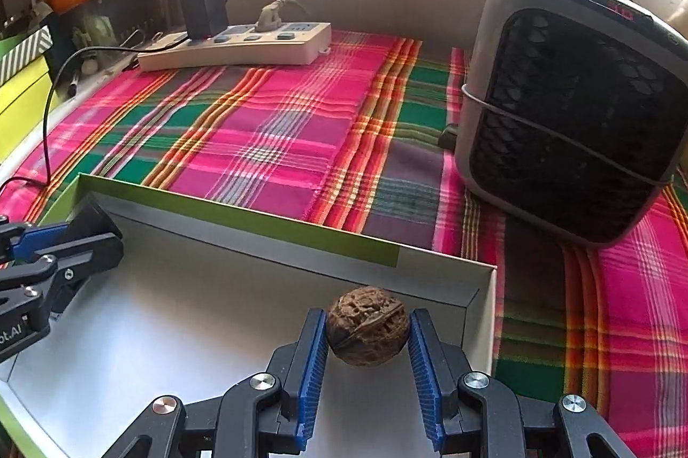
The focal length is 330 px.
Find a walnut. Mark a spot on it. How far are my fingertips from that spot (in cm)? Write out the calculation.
Where the fingertips would meet: at (367, 327), depth ≈ 12.9 cm
Walnut: at (367, 325), depth ≈ 10.5 cm
Forward = object depth - fingertip depth = 10.5 - 12.9 = -2.4 cm
Right of the fingertips ≈ 0.0 cm
Down from the fingertips ≈ -0.7 cm
Distance = √(forward² + right² + down²) = √((-2.4)² + 0.0² + (-0.7)²) = 2.5 cm
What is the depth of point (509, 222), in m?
0.173
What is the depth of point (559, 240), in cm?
16.8
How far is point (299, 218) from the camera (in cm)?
17.3
